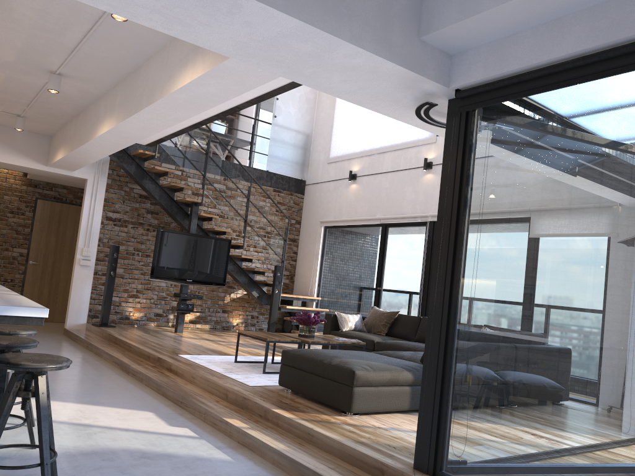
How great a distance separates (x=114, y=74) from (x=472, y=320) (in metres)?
4.04

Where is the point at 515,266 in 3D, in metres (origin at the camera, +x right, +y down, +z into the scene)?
(0.96, 0.10, 2.67)

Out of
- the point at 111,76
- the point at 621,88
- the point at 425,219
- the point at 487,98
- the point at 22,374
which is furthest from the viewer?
the point at 425,219

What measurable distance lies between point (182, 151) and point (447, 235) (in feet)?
19.6

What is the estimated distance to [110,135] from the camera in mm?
5616

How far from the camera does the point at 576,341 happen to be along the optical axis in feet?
7.82

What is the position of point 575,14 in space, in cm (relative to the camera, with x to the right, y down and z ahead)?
(113, -102, 241)

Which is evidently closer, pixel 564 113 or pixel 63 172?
pixel 564 113

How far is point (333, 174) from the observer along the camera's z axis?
9.98m

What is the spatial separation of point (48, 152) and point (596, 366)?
7844mm

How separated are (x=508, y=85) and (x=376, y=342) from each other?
14.7 ft

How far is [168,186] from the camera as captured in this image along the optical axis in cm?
835

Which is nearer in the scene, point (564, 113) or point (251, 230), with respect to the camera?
point (564, 113)

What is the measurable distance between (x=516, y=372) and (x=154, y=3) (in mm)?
2333

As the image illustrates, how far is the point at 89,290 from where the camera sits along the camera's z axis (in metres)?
8.33

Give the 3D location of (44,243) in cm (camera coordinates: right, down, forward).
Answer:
(-474, -6, 955)

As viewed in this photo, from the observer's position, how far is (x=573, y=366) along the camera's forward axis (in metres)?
2.38

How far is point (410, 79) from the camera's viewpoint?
2.89 m

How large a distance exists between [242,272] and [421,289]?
10.3ft

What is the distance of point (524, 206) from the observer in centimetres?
268

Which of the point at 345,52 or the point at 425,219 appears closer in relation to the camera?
the point at 345,52

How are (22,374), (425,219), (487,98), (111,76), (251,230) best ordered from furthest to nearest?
1. (251,230)
2. (425,219)
3. (111,76)
4. (487,98)
5. (22,374)

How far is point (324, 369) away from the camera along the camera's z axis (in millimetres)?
4274
